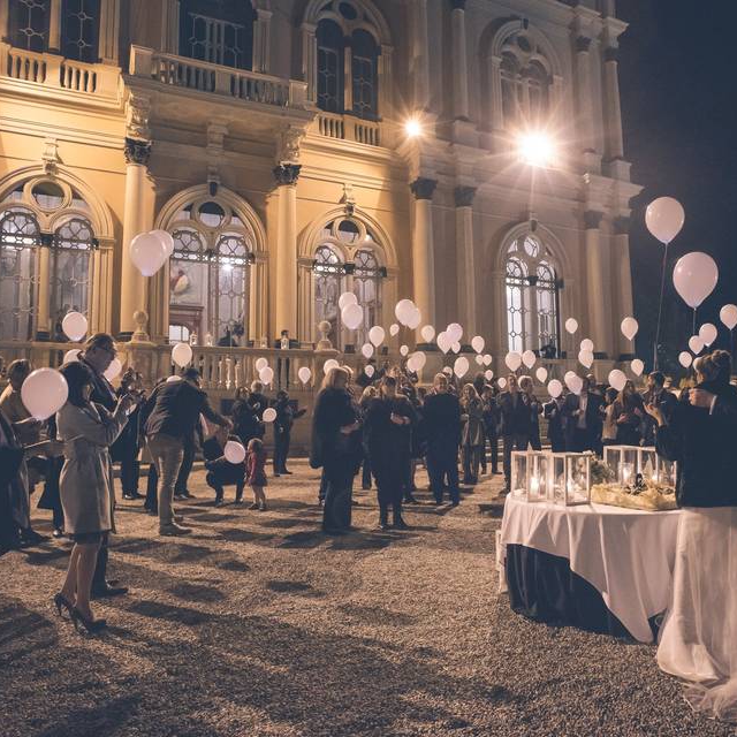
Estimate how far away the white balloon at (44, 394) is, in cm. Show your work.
Opposite edges: (44, 367), (44, 421)
Real size ≈ 32.0 cm
Size in pixels = 421 − 367 = 54 px
Focal length ≈ 620 px
Depth = focal length × real size / size in pixels = 620 × 32.0 / 54 = 367.4 cm
